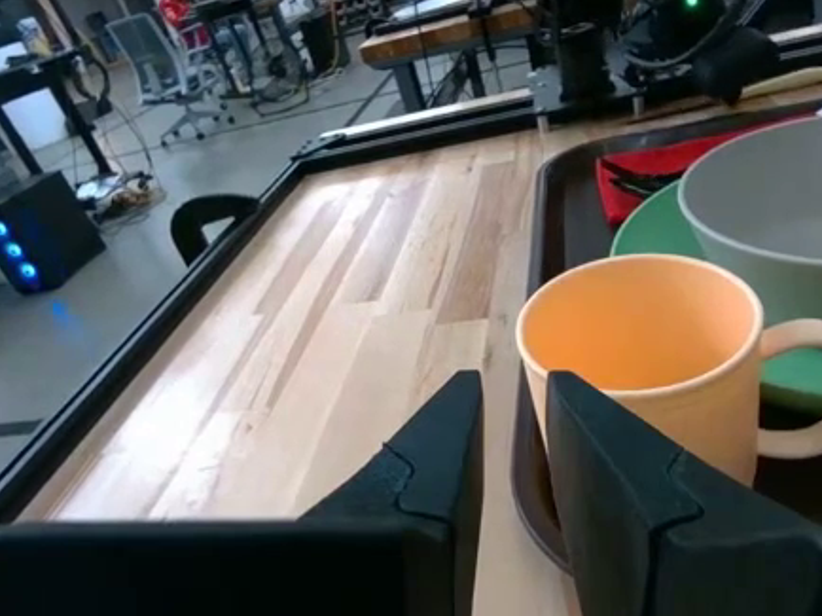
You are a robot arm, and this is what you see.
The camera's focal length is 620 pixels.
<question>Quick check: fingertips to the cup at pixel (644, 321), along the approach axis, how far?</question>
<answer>5.4 in</answer>
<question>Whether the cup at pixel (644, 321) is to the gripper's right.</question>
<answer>yes</answer>
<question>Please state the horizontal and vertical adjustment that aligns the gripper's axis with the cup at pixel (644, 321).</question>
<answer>2.5 in to the right / 1.6 in down</answer>
